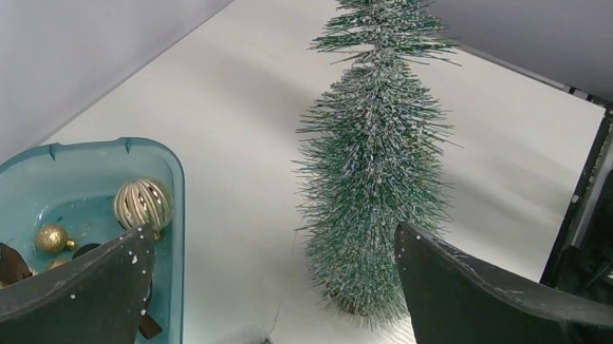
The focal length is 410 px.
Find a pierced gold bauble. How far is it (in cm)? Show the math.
Pixel: (53, 239)
Opposite edges: (56, 225), (56, 253)
Span in pixels = 253 - 225 = 28 px
True span ≈ 3.6 cm
Depth = focal length · true span / span in pixels = 410 · 3.6 / 28 = 52.7 cm
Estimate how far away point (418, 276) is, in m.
0.13
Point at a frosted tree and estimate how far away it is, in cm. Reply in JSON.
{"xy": [376, 130], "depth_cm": 25.8}
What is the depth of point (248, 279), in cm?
51.9
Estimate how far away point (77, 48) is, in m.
0.64
